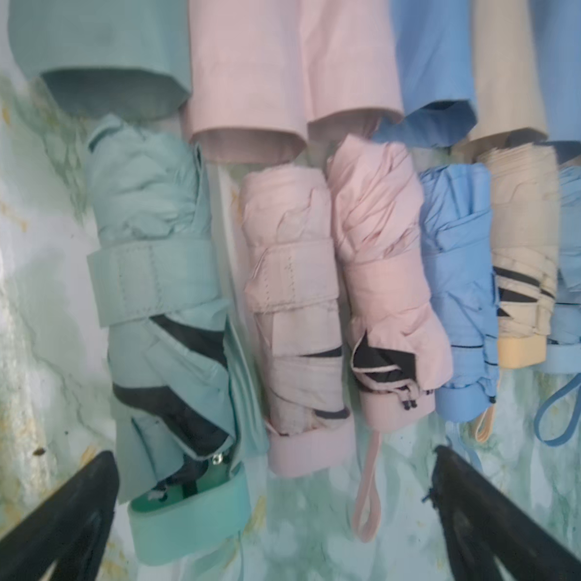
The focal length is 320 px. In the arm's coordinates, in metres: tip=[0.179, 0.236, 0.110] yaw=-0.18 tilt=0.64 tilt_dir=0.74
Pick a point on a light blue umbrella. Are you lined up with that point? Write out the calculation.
Light blue umbrella: at (186, 406)
Spot straight below the gripper: (216, 411)
Offset right in the picture ≈ -0.013 m
Offset up in the picture ≈ 0.005 m
Picture right, in the arm's axes = (cos(yaw), sin(yaw)) = (cos(-0.18), sin(-0.18)) = (0.984, -0.179)
Picture up, in the arm's axes = (-sin(yaw), cos(yaw)) = (0.179, 0.984)
Move = offset right · picture right + offset up · picture up = -0.013 · (0.984, -0.179) + 0.005 · (0.179, 0.984) = (-0.012, 0.007) m
Target = tip + move = (0.179, 0.236) + (-0.012, 0.007) = (0.167, 0.243) m
Distance to move = √((-0.012)² + 0.007²) = 0.014 m
Lined up (within 0.02 m)? 0.014 < 0.02, so yes
